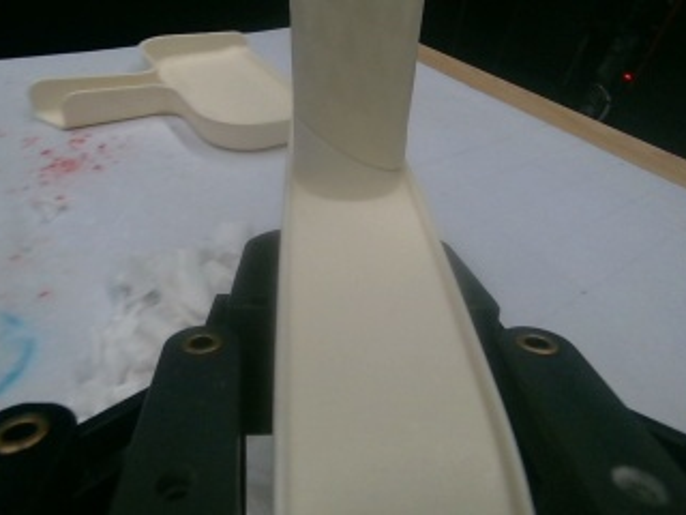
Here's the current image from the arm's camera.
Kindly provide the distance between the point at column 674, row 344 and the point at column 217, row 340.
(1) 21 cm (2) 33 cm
1
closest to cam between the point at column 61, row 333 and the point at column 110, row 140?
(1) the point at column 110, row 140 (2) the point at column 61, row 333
2
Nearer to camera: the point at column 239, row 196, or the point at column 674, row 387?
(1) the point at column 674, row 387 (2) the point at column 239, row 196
1
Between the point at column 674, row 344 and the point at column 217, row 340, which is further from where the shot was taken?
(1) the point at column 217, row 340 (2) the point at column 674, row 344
2
